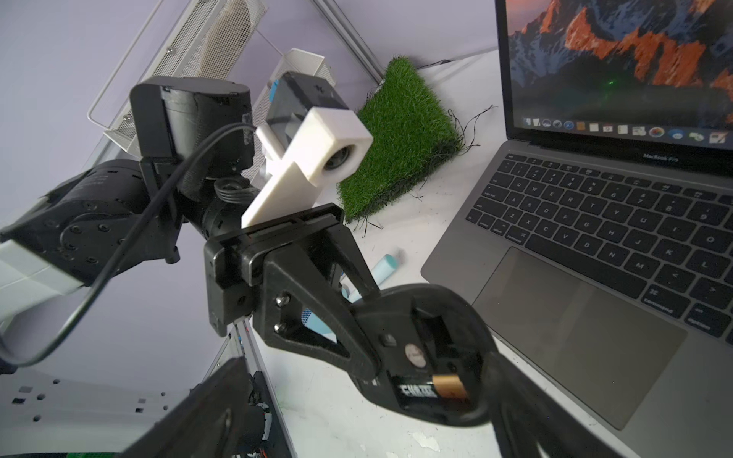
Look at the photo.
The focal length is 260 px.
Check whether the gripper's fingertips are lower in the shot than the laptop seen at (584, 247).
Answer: Yes
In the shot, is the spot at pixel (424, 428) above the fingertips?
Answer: No
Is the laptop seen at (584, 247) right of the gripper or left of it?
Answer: Right
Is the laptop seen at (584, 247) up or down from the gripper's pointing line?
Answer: Down
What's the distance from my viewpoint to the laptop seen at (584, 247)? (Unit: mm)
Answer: 249 mm
